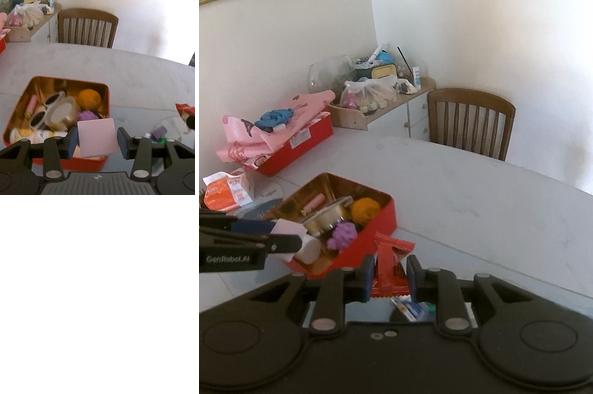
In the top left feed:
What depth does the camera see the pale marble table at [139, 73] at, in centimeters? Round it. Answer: 50 cm
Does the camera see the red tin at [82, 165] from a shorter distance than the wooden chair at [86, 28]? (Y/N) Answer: Y
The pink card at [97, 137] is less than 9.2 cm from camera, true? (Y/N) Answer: N
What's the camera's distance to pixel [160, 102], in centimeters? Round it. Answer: 41 cm
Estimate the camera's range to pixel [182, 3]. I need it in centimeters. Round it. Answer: 91 cm
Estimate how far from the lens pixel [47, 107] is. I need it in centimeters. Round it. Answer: 32 cm
